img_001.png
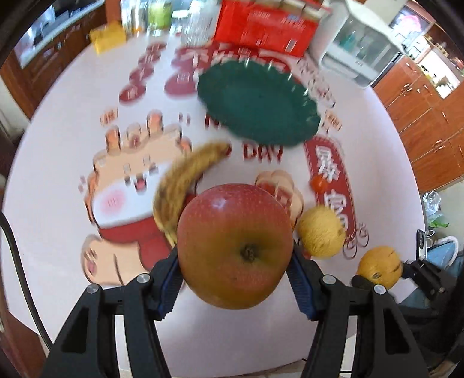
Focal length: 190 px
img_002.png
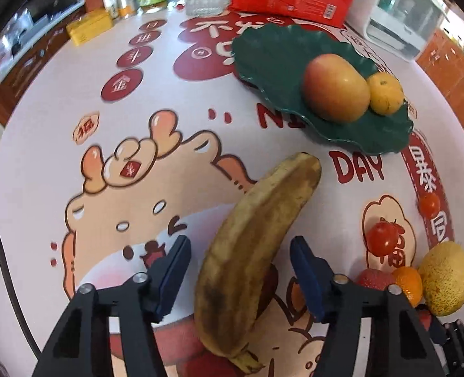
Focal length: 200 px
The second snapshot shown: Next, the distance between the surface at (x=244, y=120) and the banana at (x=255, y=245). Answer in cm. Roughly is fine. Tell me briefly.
Straight line: 11 cm.
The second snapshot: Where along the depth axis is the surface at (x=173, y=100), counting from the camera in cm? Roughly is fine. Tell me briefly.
Roughly 17 cm.
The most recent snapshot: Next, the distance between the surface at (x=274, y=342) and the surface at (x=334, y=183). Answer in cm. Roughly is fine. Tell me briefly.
Estimated: 13 cm.
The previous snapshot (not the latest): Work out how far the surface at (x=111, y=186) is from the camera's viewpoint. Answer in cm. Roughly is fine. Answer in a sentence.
The surface at (x=111, y=186) sits about 22 cm away.
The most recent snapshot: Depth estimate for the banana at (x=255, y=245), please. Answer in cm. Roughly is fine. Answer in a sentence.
That's 9 cm.
